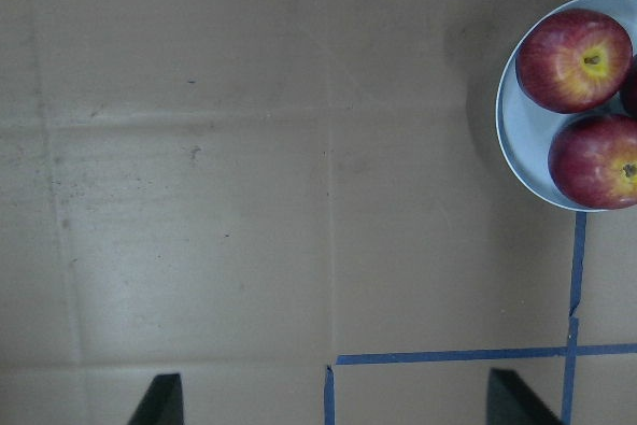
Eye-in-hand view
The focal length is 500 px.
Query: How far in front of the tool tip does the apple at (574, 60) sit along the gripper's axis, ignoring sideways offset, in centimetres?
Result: 22.3cm.
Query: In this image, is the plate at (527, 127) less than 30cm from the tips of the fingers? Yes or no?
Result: No.
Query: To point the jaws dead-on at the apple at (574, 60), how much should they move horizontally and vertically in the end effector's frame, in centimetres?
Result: 19.2cm to the right; 13.9cm up.
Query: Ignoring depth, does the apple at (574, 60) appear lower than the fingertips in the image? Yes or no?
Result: No.
